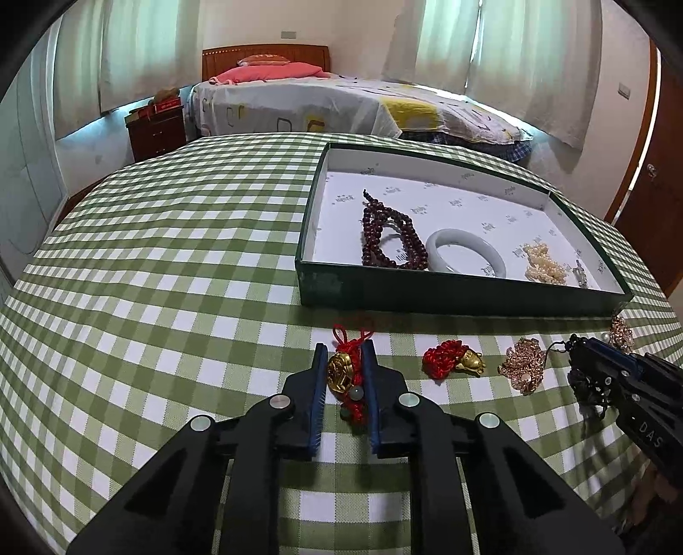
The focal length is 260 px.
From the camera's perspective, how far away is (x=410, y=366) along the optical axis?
13.0 centimetres

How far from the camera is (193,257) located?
6.80 inches

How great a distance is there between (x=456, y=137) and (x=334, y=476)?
0.91 meters

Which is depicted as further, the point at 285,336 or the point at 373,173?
the point at 373,173

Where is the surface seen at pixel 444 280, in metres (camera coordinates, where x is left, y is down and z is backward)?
(-0.051, -0.003, -0.129)

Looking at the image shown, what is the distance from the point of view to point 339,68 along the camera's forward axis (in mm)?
2018

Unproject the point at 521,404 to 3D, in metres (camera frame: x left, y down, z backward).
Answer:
(-0.102, 0.068, -0.114)

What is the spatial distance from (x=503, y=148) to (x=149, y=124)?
2243 mm

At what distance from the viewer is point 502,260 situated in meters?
0.18

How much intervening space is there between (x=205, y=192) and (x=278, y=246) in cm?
13.7

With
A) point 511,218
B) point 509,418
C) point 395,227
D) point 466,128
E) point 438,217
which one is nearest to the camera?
point 509,418

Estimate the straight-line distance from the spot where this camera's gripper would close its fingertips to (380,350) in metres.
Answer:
0.02

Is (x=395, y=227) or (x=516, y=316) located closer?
(x=516, y=316)

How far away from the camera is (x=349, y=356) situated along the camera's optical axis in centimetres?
12.1

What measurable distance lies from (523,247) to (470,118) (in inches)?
38.99

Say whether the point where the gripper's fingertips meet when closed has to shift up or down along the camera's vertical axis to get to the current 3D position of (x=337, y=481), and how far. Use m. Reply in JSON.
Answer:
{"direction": "down", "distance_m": 0.048}

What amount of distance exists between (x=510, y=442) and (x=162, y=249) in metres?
0.24

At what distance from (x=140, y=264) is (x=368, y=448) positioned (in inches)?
8.06

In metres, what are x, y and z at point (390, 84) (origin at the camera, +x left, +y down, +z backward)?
(-0.333, -1.458, -1.462)

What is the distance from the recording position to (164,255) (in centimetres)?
17.1

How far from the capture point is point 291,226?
20.6 cm

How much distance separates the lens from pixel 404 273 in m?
0.13

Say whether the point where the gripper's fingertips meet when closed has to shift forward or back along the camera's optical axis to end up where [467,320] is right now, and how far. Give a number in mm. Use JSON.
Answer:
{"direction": "forward", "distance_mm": 23}

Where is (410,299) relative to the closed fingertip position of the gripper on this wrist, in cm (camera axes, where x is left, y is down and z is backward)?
(-3.7, -2.7, -1.3)

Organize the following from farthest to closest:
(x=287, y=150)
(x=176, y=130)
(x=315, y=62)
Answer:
1. (x=315, y=62)
2. (x=176, y=130)
3. (x=287, y=150)

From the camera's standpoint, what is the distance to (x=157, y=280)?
0.15 m

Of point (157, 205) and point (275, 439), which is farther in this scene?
point (157, 205)
